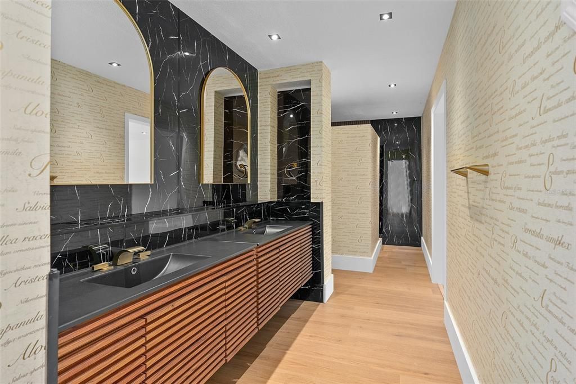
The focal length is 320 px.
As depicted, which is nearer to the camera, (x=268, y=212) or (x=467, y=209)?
(x=467, y=209)

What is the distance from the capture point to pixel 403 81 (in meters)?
3.99

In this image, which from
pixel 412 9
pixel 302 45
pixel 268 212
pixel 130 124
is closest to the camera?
pixel 130 124

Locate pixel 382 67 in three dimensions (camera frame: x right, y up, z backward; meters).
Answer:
(1.03, 1.36, -3.46)

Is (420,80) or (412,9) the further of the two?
(420,80)

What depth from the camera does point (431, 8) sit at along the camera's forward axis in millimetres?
2303

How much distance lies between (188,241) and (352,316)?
177 centimetres

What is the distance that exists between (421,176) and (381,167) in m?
0.79

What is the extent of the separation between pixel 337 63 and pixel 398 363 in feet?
9.22

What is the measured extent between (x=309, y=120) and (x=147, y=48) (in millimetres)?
1851

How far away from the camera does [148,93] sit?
6.70ft

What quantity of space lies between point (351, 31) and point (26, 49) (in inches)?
94.5

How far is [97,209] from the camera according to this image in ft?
5.64

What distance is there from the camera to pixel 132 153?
193 cm

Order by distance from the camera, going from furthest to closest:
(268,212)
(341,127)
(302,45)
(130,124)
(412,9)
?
(341,127), (268,212), (302,45), (412,9), (130,124)

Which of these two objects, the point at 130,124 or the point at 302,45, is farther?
the point at 302,45

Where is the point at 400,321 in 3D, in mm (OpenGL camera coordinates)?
(1047, -1207, -2963)

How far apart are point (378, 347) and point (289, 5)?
8.69 feet

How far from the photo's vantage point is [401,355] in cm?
237

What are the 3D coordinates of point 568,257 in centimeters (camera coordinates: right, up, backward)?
(72, -17, -81)

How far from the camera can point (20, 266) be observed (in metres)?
0.78

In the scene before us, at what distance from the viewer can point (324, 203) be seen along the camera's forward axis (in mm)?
3496

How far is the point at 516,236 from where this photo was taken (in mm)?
1170
